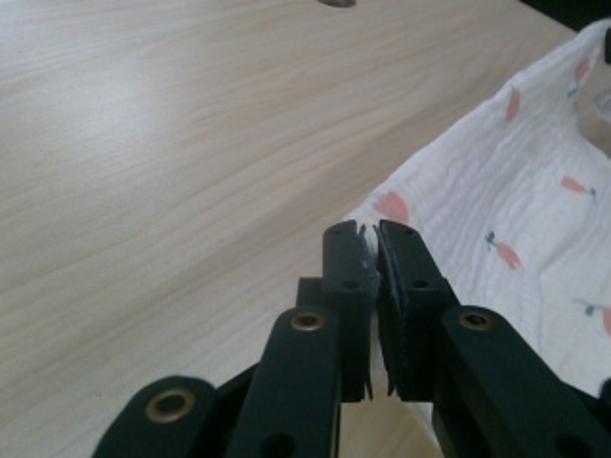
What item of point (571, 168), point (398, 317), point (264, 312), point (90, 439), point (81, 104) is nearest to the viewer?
point (398, 317)

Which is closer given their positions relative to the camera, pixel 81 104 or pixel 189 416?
pixel 189 416

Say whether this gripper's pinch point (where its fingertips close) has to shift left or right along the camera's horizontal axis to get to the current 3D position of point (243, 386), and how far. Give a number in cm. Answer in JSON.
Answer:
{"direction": "left", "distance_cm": 2.6}

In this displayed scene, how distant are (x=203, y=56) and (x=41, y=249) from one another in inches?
6.94

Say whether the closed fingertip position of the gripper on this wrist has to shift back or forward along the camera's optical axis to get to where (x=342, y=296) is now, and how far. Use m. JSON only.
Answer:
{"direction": "back", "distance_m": 0.035}

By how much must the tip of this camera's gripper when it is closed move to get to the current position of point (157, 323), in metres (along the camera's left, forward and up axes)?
(0.076, 0.058, -0.031)

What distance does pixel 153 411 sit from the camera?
0.056 metres

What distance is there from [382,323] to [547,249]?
18.3 cm

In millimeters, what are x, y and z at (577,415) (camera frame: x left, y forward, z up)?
(-33, 48, -23)

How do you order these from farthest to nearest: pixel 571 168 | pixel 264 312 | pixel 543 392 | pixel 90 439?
1. pixel 571 168
2. pixel 264 312
3. pixel 90 439
4. pixel 543 392

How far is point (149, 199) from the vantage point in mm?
209

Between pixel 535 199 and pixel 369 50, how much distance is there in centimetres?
18.7

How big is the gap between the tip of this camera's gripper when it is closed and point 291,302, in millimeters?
81

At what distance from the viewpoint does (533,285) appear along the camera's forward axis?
21.2 cm

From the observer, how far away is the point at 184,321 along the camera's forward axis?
0.173 meters

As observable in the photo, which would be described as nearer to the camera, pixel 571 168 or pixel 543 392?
pixel 543 392

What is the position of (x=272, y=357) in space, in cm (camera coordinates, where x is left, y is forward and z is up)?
(0.5, 6.3, -1.9)

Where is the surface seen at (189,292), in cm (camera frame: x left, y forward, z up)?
(5.0, 18.2, -2.8)

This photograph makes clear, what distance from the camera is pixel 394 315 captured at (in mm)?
80

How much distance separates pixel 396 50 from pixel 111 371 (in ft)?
1.057

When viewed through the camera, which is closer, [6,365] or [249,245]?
[6,365]

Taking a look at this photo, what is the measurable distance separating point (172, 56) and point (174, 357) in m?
0.213

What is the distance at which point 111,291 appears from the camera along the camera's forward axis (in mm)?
177

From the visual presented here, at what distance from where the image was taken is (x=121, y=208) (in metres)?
0.203

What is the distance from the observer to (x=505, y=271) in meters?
0.210

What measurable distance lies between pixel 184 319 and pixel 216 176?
3.32 inches

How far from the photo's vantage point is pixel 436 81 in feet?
1.094
